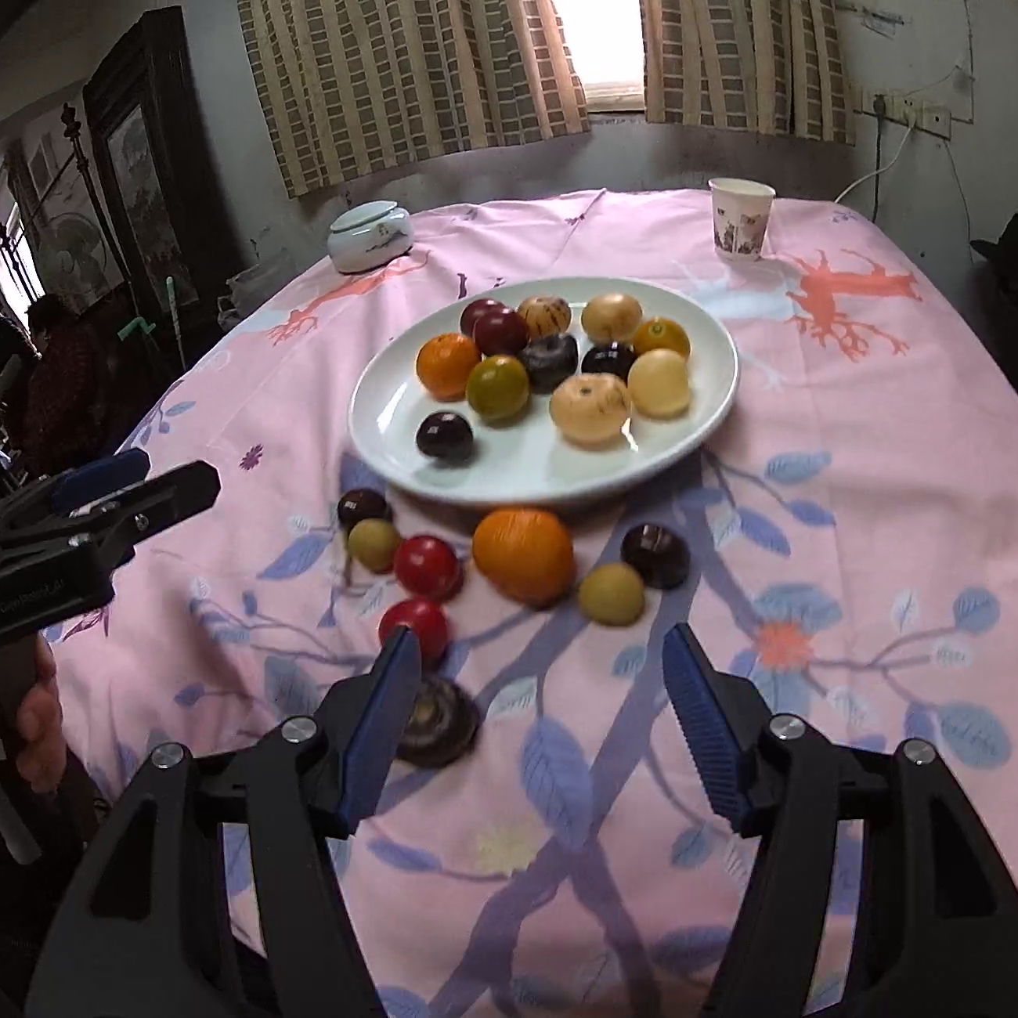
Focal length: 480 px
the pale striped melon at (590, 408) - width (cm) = 4.5
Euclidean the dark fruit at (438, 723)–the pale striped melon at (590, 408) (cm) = 17.4
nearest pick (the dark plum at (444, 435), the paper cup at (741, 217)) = dark plum
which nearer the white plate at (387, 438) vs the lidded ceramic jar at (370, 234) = white plate
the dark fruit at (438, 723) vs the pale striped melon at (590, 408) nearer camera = dark fruit
